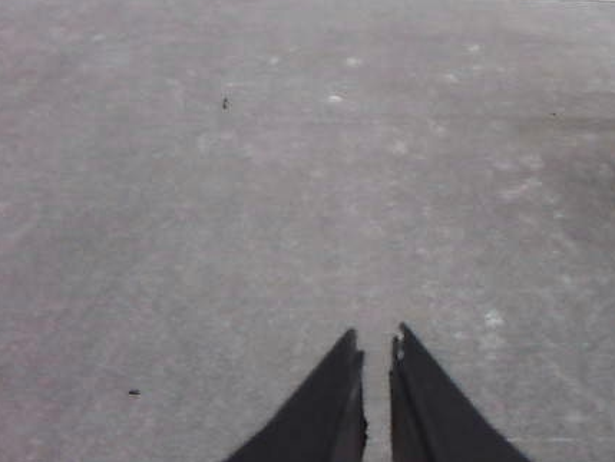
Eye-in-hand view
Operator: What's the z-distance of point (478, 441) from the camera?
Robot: Somewhere near 9 cm.
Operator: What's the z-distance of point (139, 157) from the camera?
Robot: Somewhere near 40 cm.
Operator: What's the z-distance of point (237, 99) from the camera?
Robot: Somewhere near 46 cm.
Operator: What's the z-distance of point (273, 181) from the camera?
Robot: Somewhere near 38 cm.
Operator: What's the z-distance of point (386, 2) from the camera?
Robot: Somewhere near 66 cm.
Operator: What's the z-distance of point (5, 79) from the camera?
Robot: Somewhere near 48 cm.
